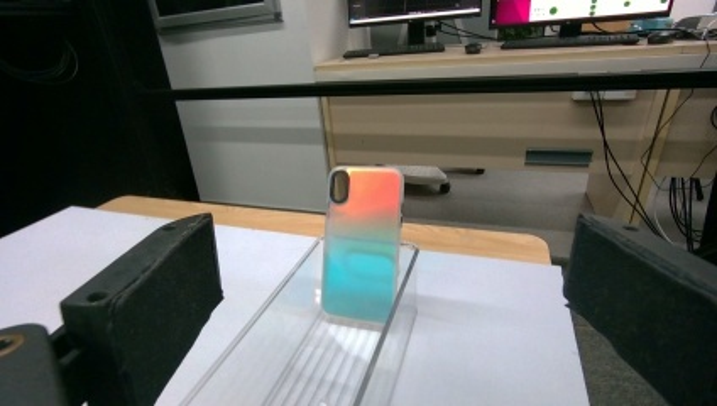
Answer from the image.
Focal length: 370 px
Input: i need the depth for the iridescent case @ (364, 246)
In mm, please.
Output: About 343mm from the camera.
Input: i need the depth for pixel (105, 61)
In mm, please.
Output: About 1372mm from the camera.
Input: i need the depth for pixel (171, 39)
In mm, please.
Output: About 1612mm from the camera.
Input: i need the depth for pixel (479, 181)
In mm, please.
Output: About 2119mm from the camera.
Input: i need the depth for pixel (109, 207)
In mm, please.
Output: About 714mm from the camera.
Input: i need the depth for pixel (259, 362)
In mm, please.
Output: About 274mm from the camera.
